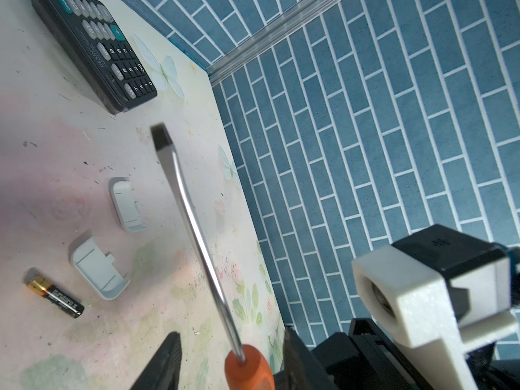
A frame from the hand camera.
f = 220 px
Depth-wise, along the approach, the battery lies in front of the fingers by 6.3 cm.
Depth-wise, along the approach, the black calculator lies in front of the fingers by 23.9 cm.
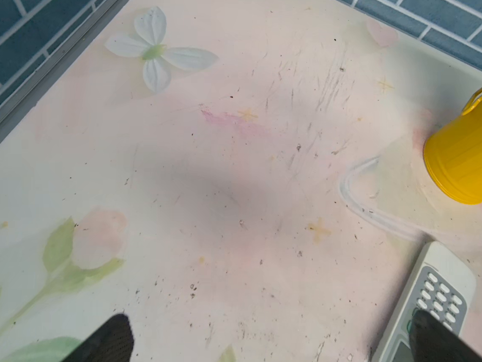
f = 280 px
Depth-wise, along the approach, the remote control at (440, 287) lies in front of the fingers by 12.7 cm.
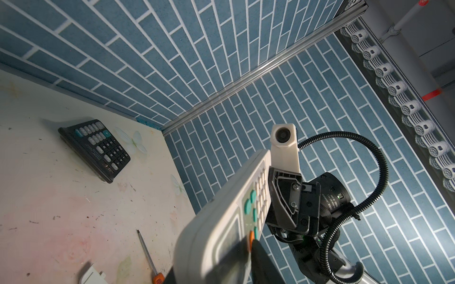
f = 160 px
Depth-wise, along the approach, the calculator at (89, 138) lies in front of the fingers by 25.2 cm.
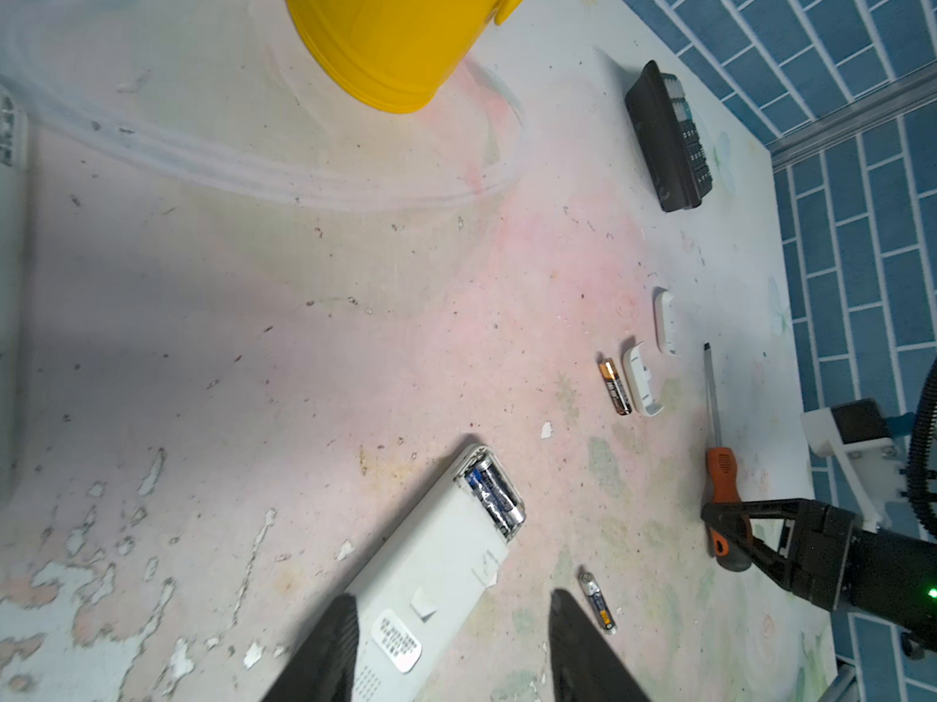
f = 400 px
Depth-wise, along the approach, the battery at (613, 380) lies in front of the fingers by 21.1 cm.
